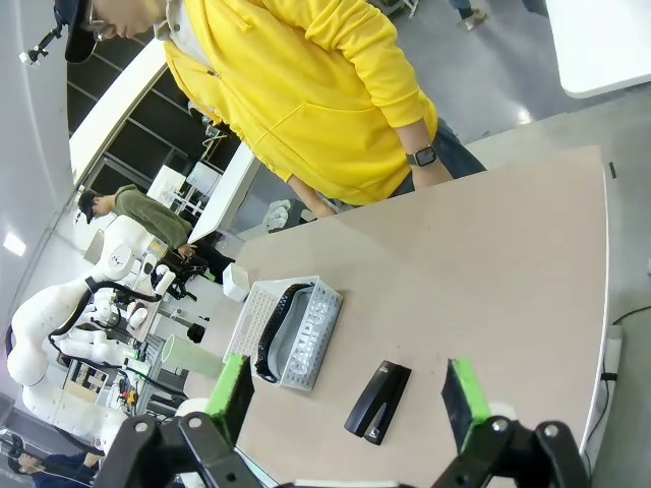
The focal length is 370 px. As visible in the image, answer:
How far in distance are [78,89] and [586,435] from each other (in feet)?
17.869

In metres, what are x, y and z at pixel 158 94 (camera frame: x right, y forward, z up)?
(-2.300, 4.367, 2.137)

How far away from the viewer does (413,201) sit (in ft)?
2.267

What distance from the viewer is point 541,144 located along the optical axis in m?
1.493

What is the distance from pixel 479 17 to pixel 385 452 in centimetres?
315.3

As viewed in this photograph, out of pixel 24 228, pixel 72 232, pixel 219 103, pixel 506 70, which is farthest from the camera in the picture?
pixel 72 232

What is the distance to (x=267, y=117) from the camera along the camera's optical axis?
28.08 inches

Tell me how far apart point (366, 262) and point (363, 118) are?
287 mm

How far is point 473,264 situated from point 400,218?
224 mm

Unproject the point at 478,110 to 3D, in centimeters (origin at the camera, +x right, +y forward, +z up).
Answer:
(90.7, 197.1, 83.9)

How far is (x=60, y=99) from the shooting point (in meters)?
2.514

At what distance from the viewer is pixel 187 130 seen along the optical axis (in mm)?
4684

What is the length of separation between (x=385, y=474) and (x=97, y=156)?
500.5 cm

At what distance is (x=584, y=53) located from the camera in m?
0.485

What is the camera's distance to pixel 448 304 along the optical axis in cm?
51.0

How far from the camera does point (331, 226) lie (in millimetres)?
905

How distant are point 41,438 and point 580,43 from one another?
545.0cm

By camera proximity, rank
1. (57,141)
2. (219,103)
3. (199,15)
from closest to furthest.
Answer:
(199,15) → (219,103) → (57,141)

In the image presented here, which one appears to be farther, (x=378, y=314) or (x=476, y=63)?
(x=476, y=63)

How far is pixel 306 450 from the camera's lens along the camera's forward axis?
0.578 m

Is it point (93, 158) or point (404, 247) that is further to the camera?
point (93, 158)

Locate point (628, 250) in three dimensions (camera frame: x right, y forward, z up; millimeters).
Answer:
(1022, 956, 0)

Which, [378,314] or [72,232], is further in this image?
[72,232]
